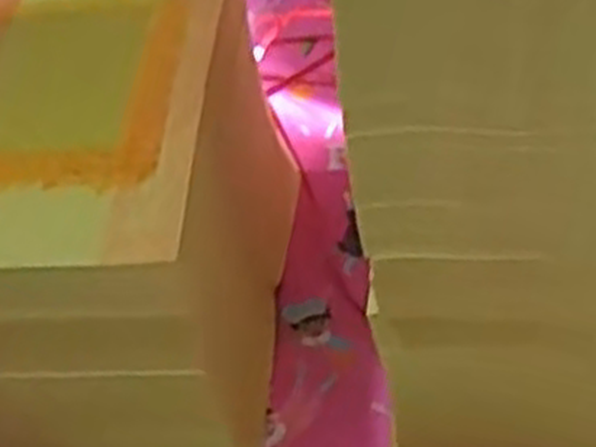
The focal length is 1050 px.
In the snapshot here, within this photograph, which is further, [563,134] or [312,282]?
[312,282]

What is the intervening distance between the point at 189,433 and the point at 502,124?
24.5cm

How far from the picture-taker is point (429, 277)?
0.417 m

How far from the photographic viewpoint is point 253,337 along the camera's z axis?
0.565m

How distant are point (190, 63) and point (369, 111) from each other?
188 millimetres

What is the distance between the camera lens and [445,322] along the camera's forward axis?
0.437 metres

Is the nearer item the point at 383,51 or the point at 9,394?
the point at 383,51

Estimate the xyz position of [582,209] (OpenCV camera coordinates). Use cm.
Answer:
(10.4, -0.5, 37.8)

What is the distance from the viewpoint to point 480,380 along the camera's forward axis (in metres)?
0.464

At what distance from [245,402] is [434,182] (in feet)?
0.728

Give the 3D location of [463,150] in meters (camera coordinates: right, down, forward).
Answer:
(0.058, -0.026, 0.365)

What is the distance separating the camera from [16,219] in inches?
18.27

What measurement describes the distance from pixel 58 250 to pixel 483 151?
0.194 metres

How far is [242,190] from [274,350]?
9.6 centimetres

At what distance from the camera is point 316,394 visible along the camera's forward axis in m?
0.581

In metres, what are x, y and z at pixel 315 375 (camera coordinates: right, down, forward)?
(0.010, 0.085, 0.590)

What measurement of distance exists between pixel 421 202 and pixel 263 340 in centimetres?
21.5

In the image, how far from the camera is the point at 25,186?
0.473 metres

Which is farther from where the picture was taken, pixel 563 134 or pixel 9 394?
pixel 9 394

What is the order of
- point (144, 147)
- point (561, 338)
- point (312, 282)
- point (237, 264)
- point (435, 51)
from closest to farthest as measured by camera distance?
point (435, 51) < point (561, 338) < point (144, 147) < point (237, 264) < point (312, 282)

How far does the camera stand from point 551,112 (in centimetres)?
34.9

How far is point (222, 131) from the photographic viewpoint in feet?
1.742

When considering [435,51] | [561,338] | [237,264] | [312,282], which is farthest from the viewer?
[312,282]
